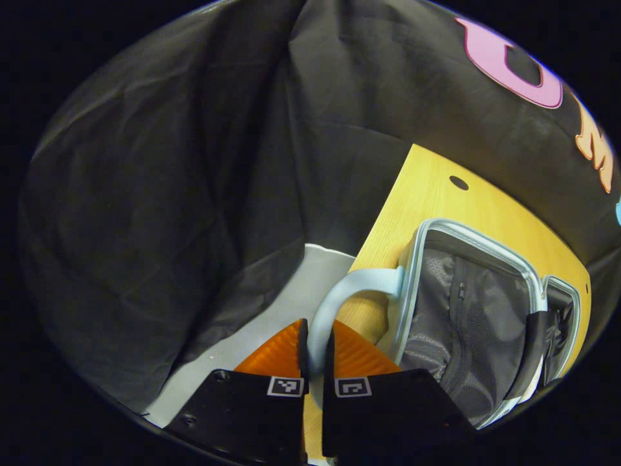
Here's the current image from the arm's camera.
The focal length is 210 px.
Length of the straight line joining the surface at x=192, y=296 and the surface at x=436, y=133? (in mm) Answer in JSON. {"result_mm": 872}
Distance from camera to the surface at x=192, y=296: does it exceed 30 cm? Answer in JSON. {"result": true}
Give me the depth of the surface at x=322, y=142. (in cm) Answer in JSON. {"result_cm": 58.7}
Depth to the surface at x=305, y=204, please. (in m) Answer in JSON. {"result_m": 0.842}
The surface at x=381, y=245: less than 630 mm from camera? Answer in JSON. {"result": true}
